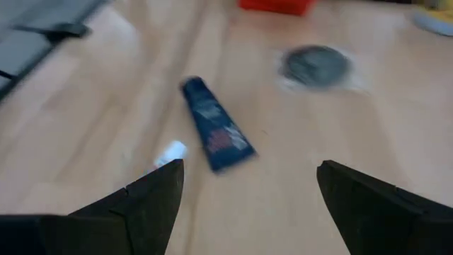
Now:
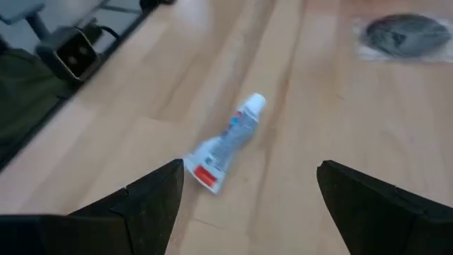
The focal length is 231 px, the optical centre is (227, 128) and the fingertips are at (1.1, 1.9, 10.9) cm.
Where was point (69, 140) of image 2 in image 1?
out of view
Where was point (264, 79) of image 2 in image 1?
[186, 120]
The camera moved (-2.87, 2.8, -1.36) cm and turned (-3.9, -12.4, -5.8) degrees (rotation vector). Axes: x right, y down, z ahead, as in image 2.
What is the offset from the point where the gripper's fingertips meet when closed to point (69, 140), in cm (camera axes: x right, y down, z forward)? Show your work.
Same point in image 1: out of view, so can't triangulate
Estimated depth ≈ 22.7 cm
Right of the camera ≈ -15.8 cm
Down from the camera ≈ 1.2 cm
From the fingertips = (right, down, depth) - fingertips = (-15.8, 1.2, 22.7) - (1.1, 1.9, 10.9) = (-16.9, -0.7, 11.8) cm
If I closed now, would that point be between the fingertips? no
